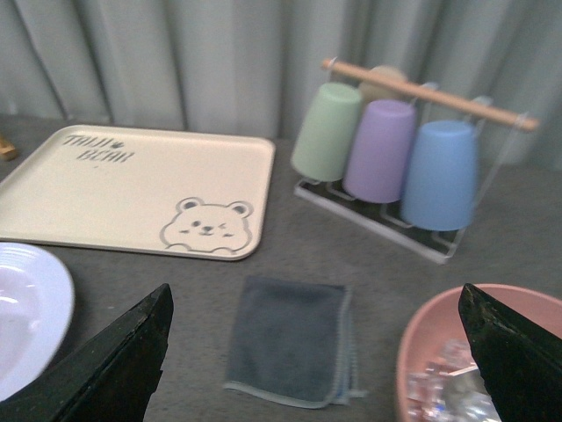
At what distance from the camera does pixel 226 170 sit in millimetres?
516

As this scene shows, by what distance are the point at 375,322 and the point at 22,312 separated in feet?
1.171

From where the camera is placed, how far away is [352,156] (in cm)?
43.6

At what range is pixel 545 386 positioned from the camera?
72 millimetres

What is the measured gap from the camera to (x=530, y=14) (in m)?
0.486

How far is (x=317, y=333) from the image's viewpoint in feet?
1.083

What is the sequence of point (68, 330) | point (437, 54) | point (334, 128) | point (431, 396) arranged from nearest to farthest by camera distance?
1. point (431, 396)
2. point (68, 330)
3. point (334, 128)
4. point (437, 54)

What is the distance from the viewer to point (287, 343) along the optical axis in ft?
1.079

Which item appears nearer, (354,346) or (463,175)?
(354,346)

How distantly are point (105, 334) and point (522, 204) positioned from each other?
524mm

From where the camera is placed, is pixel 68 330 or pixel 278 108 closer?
pixel 68 330

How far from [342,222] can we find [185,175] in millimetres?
240

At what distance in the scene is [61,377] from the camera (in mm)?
65

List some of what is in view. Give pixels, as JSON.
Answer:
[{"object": "pink basin", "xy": [432, 336]}]

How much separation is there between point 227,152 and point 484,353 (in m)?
0.484

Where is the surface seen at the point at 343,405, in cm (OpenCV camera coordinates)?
(5.3, 16.2, 29.5)

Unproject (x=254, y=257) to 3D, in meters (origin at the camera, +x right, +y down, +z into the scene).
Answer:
(-0.032, 0.049, 0.412)

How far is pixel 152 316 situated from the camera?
86mm
